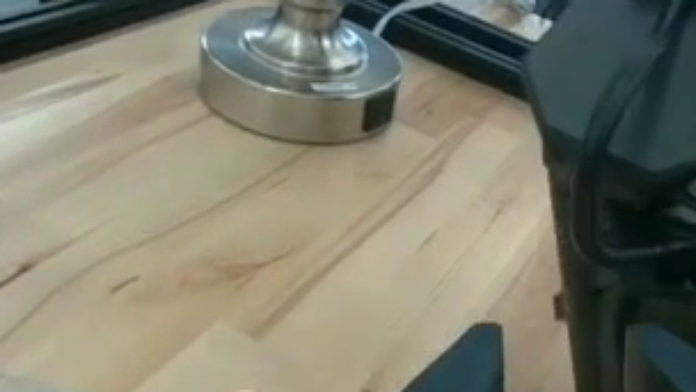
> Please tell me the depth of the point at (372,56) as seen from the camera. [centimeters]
I'd say 50.8 cm.
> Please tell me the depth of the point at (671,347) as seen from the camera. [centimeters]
I'd say 8.9 cm.
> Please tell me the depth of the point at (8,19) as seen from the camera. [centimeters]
I'd say 51.2 cm.
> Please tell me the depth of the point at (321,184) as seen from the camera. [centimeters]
I'd say 43.8 cm.
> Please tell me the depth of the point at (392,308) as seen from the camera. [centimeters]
I'd say 36.2 cm.
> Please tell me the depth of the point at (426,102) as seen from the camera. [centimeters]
I'd say 54.4 cm.
